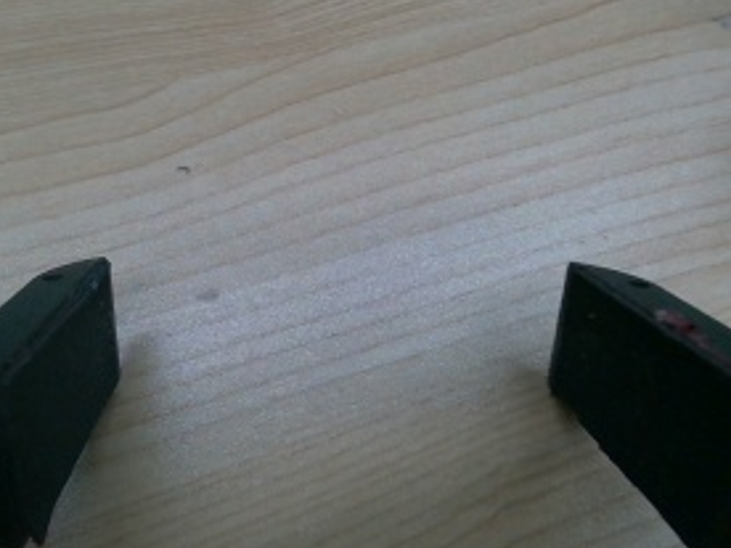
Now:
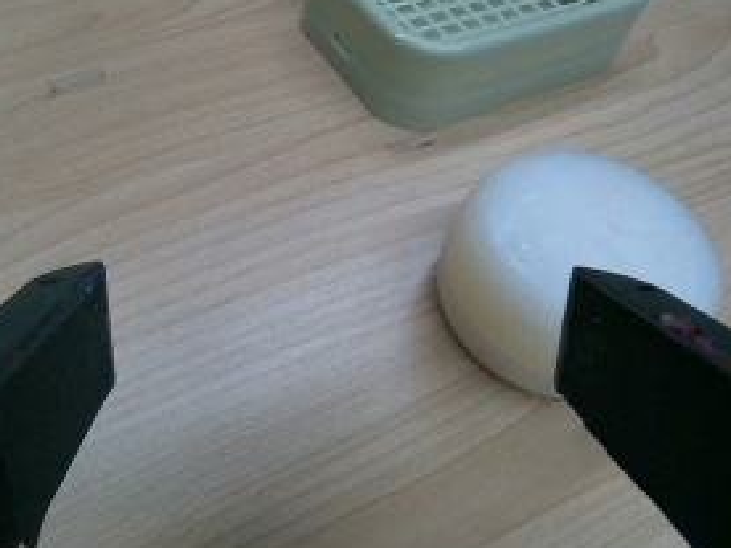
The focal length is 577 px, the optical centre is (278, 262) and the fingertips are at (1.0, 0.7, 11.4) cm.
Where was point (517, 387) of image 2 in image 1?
out of view
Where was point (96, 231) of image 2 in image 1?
[329, 100]
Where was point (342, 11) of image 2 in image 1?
out of view
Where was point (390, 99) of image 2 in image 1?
out of view
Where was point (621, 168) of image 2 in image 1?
out of view
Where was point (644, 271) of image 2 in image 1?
out of view
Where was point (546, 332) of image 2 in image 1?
out of view
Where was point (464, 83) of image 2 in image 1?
out of view
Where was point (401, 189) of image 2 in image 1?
out of view
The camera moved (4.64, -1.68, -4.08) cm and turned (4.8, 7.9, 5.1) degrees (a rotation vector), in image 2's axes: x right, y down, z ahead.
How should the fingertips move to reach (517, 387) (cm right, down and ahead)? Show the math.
Same point in image 1: out of view, so can't triangulate
Depth by eye ≈ 15.8 cm
Right of the camera = (x - centre x) * depth / focal length = (517 - 278) * 15.8 / 577 = 6.5 cm
Down from the camera = (y - centre y) * depth / focal length = (387 - 262) * 15.8 / 577 = 3.4 cm
From the fingertips = (right, down, depth) - fingertips = (6.5, 3.4, 15.8) - (1.0, 0.7, 11.4) = (5.5, 2.7, 4.4) cm
Between the fingers? no
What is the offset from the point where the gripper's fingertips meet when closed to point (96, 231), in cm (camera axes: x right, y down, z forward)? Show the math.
Same point in image 1: (329, 100)
Lens distortion: small
Corrected for the turn = (329, 100) rotated by (-4.8, -7.9, -5.1) degrees = (237, 151)
Parallax in x = 237 - 96 = 141 px
Pixels from centre = 237 - 278 = -41 px
Depth = (focal length * move right - pixels from centre * move ahead) / parallax = (577 * 4.64 - (-41) * (-4.08)) / 141 = (2677.28 - 167.28) / 141 = 2510 / 141 = 17.8 cm
Right of the camera = (x - centre x) * depth / focal length = (96 - 278) * 17.8 / 577 = -5.6 cm
Down from the camera = (y - centre y) * depth / focal length = (231 - 262) * 17.8 / 577 = -1.0 cm
From the fingertips = (right, down, depth) - fingertips = (-5.6, -1.0, 17.8) - (1.0, 0.7, 11.4) = (-6.6, -1.7, 6.4) cm
Between the fingers? no
